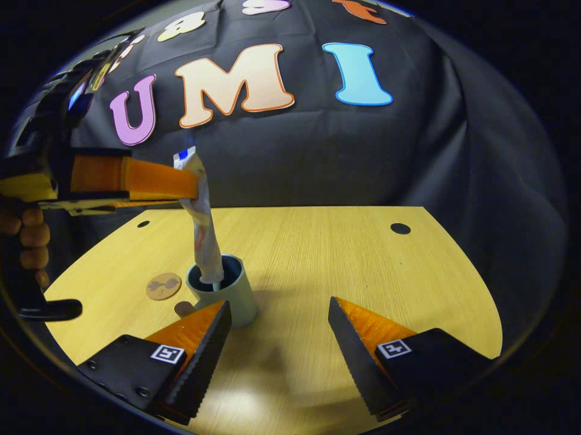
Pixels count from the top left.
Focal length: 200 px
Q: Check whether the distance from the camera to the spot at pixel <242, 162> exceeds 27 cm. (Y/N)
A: Y
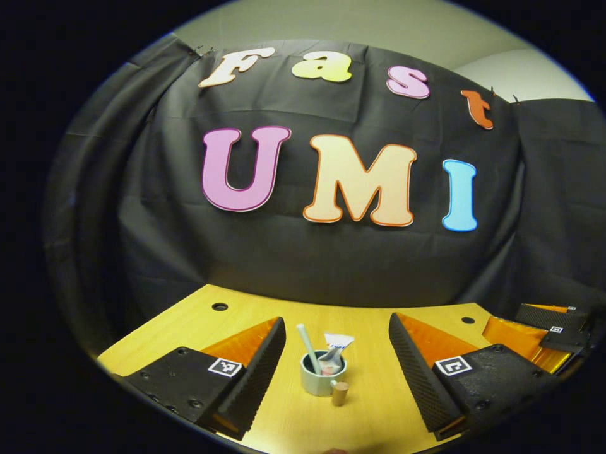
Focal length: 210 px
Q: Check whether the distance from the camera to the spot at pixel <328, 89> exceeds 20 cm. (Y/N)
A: Y
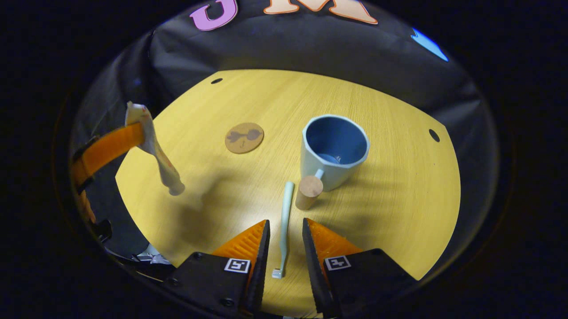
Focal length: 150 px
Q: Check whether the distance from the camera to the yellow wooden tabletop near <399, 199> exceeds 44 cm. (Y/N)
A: N
